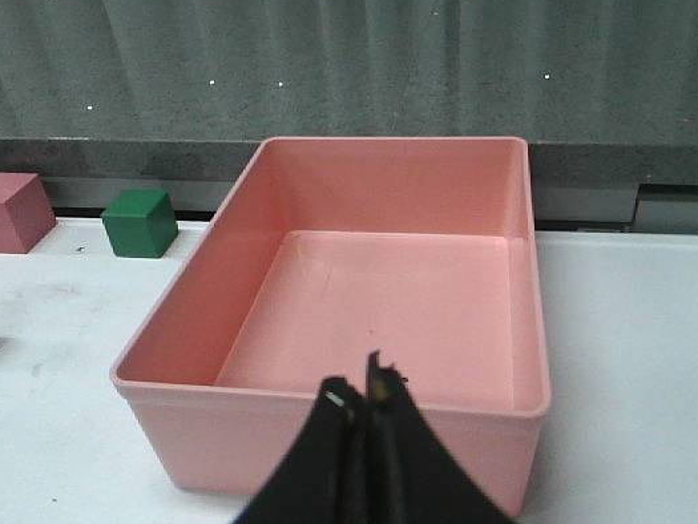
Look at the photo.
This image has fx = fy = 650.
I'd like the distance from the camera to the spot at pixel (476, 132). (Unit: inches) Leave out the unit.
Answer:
24.2
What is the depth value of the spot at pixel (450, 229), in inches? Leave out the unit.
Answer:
24.9
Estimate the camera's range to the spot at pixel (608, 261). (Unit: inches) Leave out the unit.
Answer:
23.2
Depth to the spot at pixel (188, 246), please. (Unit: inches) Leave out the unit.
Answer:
26.1
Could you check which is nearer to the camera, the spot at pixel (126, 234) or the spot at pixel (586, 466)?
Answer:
spot at pixel (586, 466)
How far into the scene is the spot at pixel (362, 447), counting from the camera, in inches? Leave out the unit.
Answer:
3.8
